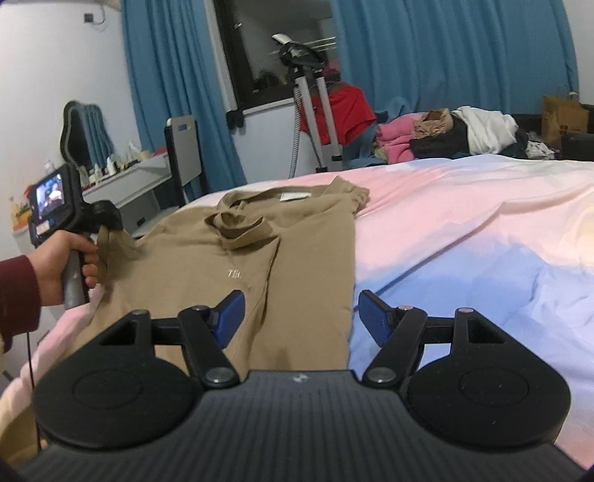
The point at <194, 246> has a depth from the camera of 0.42 m.
A straight line from the point at <157, 217> to the point at <230, 146> would be 0.63 m long.
In this image, the depth of the point at <525, 270> is roughly 0.22 m.
Measured from the camera, the farther of the point at <383, 74> and the point at <230, 146> is the point at <230, 146>.
The point at <194, 246> lies at a distance from the point at <525, 270> of about 0.45 m.
The actual distance between the point at <383, 74> and the point at <193, 61> is close to 1.13 m.
